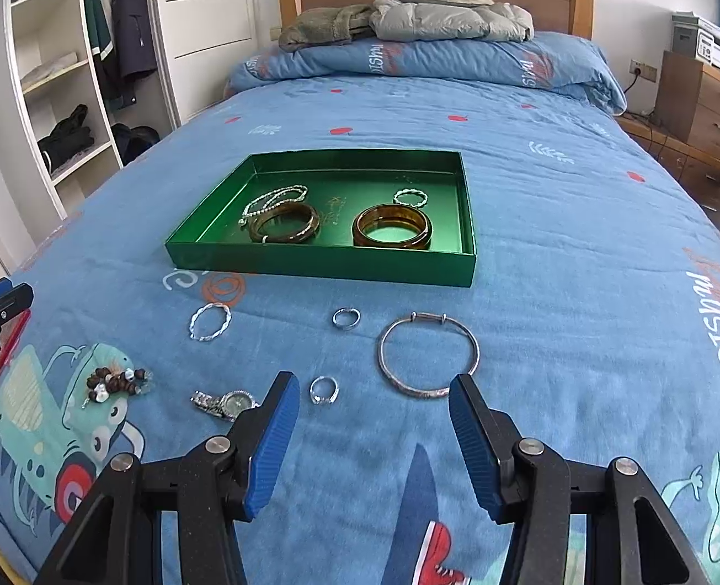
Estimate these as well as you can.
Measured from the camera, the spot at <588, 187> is 405 millimetres away.
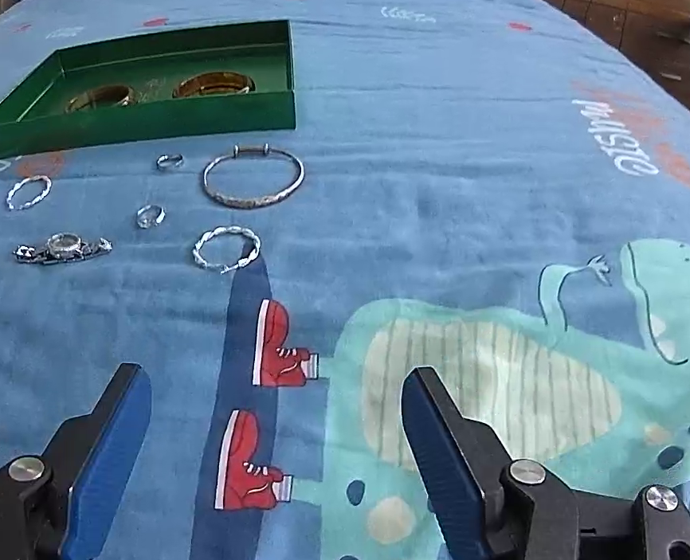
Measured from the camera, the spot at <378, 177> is 334 millimetres away.
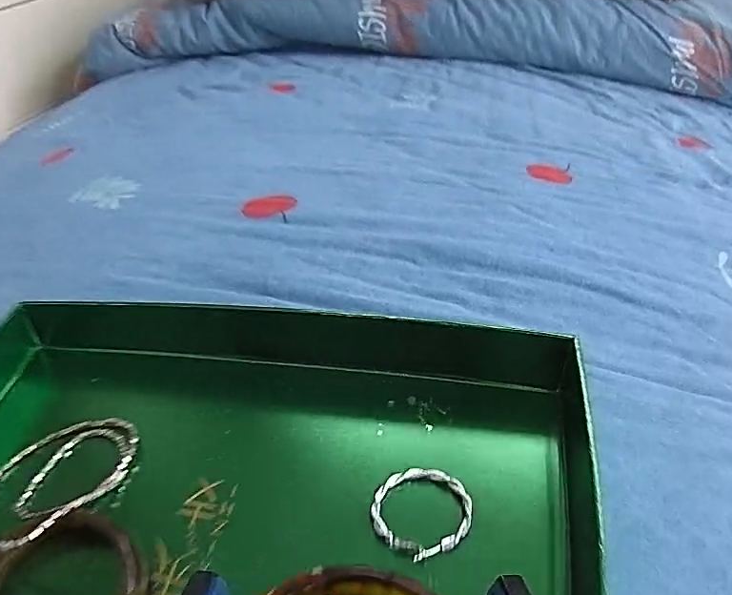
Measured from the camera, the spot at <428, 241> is 399 millimetres away.
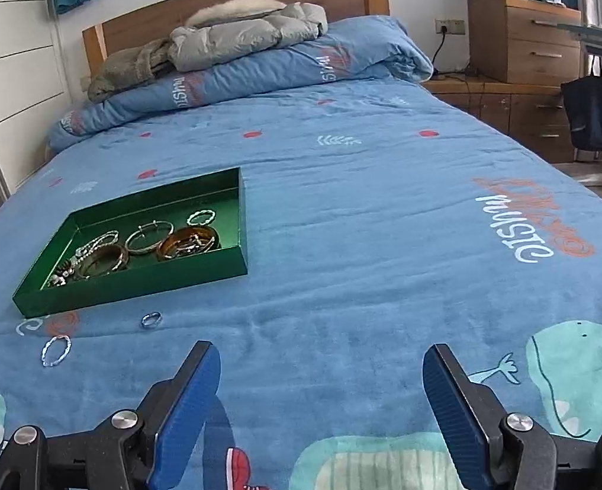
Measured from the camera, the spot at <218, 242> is 405 millimetres away.
